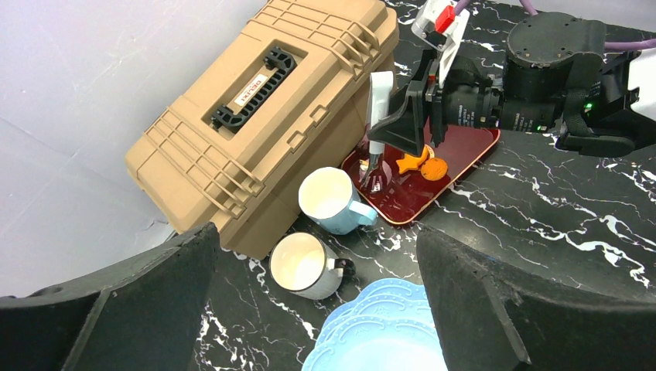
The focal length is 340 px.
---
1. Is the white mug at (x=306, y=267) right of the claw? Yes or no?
no
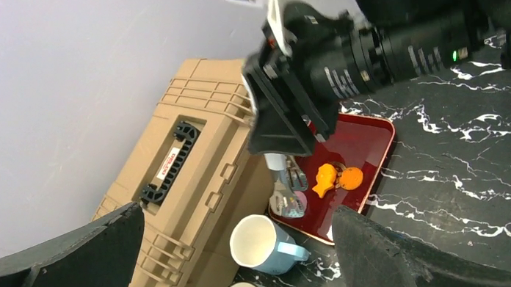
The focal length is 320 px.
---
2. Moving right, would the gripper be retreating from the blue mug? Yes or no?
no
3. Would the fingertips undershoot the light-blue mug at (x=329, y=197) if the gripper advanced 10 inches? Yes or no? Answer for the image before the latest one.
no
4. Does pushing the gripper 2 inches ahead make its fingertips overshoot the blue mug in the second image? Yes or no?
no
